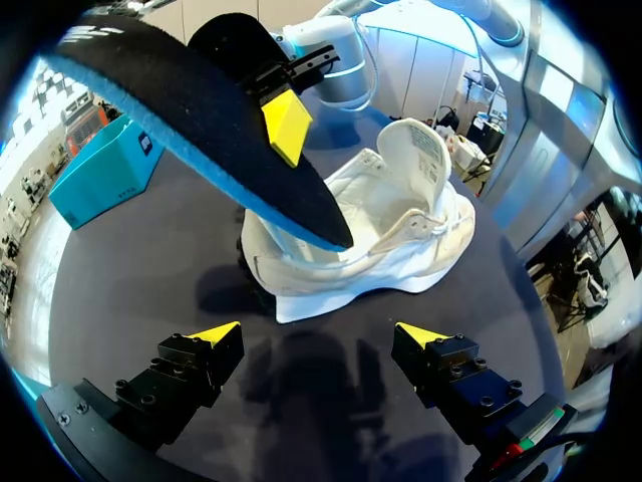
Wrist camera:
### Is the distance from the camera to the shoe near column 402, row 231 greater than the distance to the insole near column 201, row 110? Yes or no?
Yes

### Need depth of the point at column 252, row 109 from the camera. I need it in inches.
3.3in

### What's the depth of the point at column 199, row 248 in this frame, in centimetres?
24.9cm

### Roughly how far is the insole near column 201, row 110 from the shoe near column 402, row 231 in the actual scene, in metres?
0.135m

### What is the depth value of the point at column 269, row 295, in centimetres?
21.7cm

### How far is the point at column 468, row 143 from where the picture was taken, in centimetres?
165.0cm

